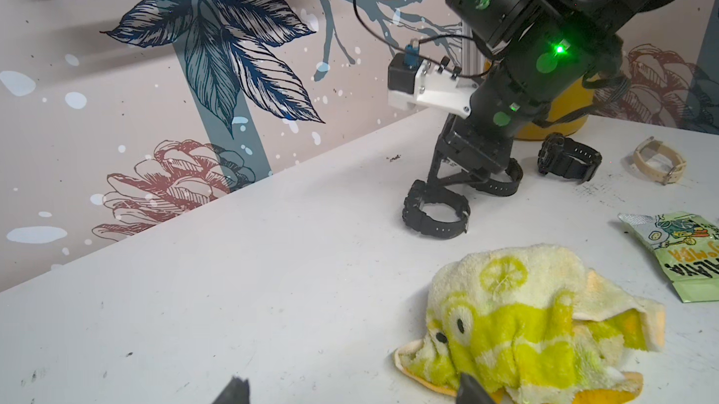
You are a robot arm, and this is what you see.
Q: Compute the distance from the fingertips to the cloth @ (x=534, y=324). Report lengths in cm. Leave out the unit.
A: 17
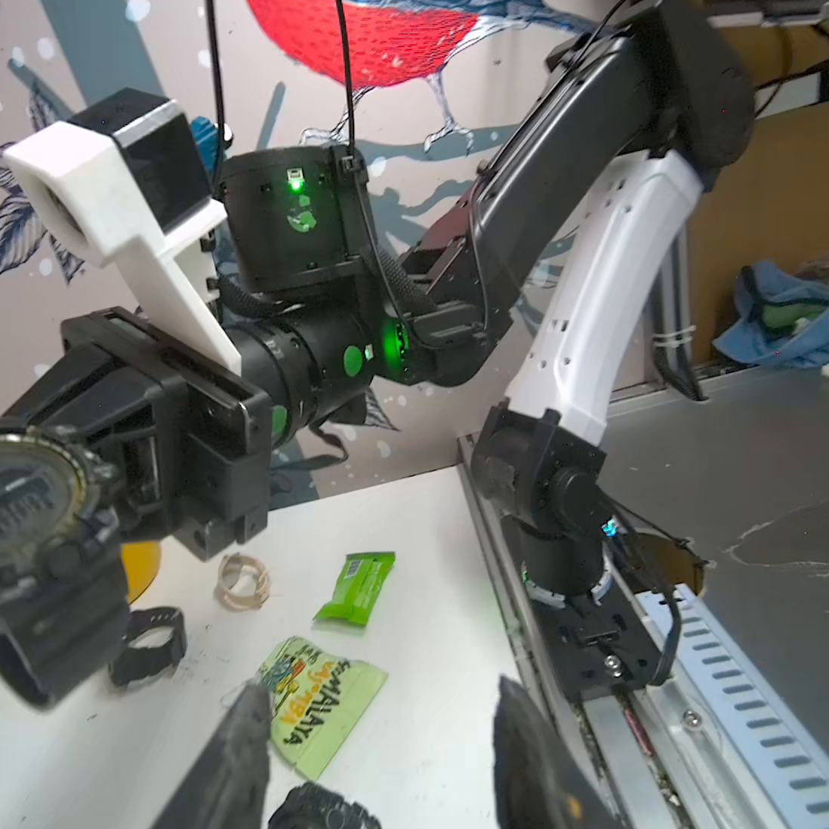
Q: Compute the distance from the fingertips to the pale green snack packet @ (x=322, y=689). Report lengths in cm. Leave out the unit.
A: 34
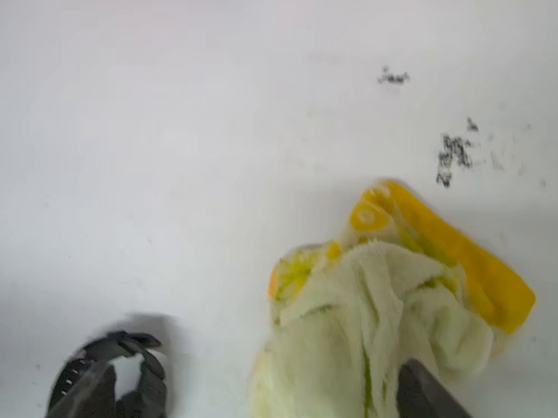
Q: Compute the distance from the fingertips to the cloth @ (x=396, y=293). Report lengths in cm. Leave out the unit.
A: 12
